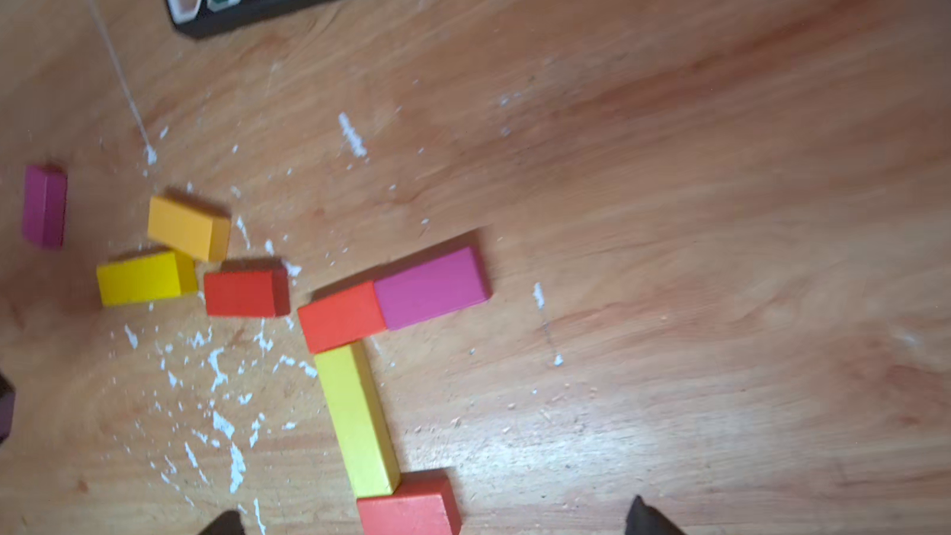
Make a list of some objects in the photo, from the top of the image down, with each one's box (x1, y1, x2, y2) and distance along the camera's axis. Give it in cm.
- yellow block: [148, 196, 231, 262]; 26.9 cm
- yellow block: [97, 251, 197, 307]; 28.5 cm
- red block: [204, 268, 290, 318]; 25.8 cm
- red block: [298, 281, 387, 354]; 23.9 cm
- yellow block: [315, 341, 399, 498]; 24.5 cm

